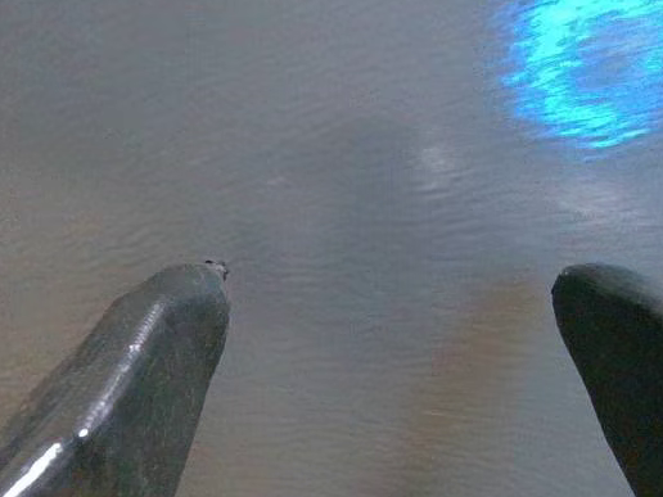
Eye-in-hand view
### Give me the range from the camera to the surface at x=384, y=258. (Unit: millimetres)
Approx. 121 mm

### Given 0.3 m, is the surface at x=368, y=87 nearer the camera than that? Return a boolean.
True

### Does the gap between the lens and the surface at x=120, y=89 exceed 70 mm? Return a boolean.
True

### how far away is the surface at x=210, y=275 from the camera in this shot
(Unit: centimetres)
Approx. 8.9 cm

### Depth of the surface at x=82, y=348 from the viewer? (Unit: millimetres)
Approx. 71 mm

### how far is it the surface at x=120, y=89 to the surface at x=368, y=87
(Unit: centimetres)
Approx. 5.8 cm

